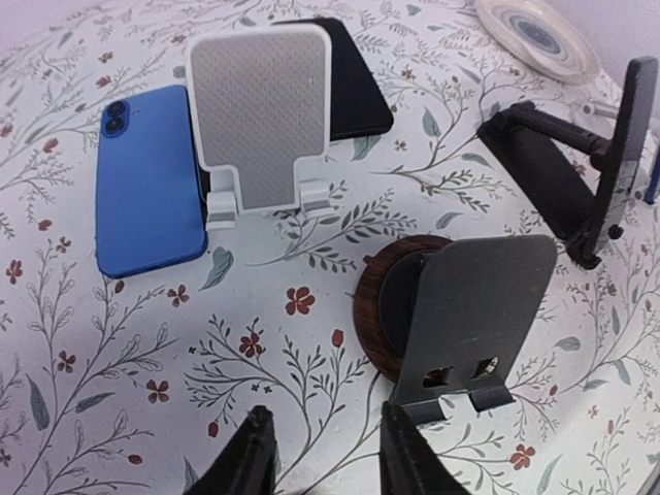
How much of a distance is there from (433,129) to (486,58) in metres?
0.15

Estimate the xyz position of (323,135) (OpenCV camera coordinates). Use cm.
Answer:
(-0.2, -5.3, 16.8)

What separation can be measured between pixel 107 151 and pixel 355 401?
0.745ft

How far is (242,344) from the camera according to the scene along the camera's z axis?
0.18 metres

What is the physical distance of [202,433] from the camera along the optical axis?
15.6cm

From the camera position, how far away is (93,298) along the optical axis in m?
0.18

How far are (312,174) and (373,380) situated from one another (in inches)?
5.14

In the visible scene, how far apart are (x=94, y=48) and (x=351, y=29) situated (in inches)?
10.21

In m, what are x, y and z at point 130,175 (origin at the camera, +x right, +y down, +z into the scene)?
(-0.128, -0.044, 0.203)

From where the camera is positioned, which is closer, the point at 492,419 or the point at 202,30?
the point at 492,419

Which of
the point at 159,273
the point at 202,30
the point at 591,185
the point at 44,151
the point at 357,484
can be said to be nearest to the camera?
the point at 357,484

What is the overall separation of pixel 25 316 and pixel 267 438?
0.635ft

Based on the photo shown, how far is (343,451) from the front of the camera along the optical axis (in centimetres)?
16.1

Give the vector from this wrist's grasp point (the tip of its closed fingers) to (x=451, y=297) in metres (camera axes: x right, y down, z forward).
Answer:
(0.049, -0.030, 0.039)

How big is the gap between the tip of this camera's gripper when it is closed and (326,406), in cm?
8.3

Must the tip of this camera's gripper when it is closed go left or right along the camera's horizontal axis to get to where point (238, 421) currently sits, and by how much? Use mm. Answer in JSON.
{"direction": "left", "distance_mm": 46}

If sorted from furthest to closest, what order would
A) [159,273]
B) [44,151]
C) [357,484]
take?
[44,151] → [159,273] → [357,484]

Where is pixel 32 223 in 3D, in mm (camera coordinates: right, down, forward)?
(-207, -14, 188)

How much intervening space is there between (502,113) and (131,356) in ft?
0.99

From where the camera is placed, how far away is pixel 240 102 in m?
0.15

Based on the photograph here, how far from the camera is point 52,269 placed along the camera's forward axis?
17.8 centimetres

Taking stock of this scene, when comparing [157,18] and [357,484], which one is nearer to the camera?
[357,484]

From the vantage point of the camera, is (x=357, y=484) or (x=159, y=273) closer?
(x=357, y=484)

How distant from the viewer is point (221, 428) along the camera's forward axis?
15.9 cm

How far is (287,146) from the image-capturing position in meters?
0.17

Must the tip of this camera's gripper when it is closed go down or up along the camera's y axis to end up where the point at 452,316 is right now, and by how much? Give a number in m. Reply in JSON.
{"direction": "up", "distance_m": 0.021}

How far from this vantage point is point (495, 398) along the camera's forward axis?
0.17 m
